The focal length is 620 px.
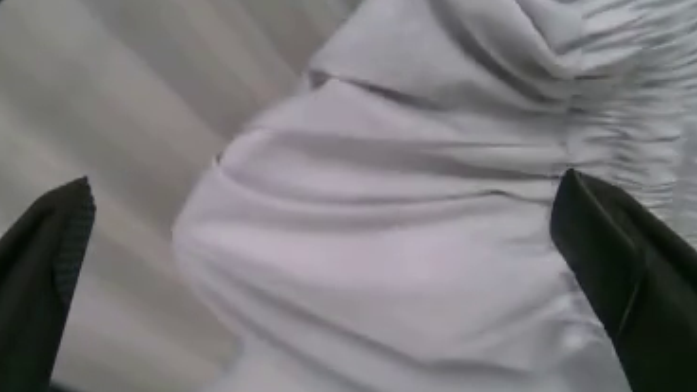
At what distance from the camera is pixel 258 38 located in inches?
47.26

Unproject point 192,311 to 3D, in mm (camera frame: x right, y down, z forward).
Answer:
(-357, 262, 1360)

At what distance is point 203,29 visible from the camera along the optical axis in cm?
114.5

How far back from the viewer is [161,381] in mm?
1422

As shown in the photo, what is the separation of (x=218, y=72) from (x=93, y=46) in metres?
0.266

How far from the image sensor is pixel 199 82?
1.181 metres

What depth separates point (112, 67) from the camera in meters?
1.049

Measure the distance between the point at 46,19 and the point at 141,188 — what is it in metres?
0.365

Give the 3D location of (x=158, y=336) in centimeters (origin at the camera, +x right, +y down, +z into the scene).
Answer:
(-42.9, 31.5, 133.4)

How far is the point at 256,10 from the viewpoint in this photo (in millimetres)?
1180

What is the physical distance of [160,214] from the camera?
3.959 ft

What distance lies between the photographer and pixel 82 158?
1060mm

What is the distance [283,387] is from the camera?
4.651 feet

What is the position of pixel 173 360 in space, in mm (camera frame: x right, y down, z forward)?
(-415, 388, 1401)
